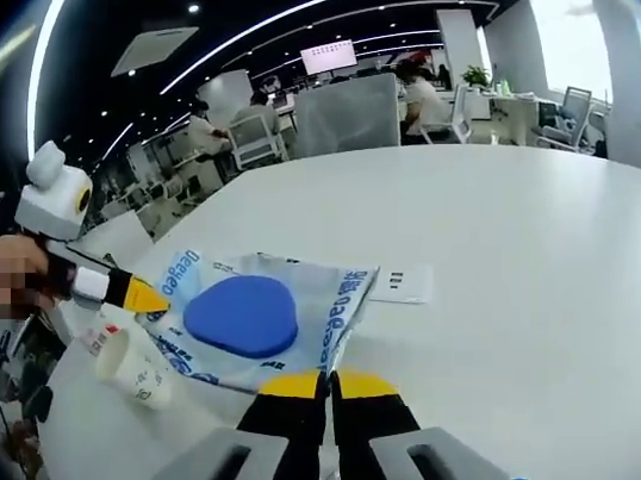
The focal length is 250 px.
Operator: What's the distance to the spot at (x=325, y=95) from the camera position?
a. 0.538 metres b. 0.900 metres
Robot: b. 0.900 metres
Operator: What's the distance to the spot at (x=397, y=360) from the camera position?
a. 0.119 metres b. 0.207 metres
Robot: b. 0.207 metres
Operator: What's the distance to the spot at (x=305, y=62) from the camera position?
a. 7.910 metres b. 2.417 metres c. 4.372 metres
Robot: b. 2.417 metres
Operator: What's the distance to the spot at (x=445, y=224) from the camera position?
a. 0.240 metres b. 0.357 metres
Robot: b. 0.357 metres
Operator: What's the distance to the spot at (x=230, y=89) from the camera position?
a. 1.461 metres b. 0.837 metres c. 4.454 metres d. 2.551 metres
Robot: c. 4.454 metres
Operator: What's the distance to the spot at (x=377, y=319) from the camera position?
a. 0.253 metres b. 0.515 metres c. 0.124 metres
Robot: a. 0.253 metres
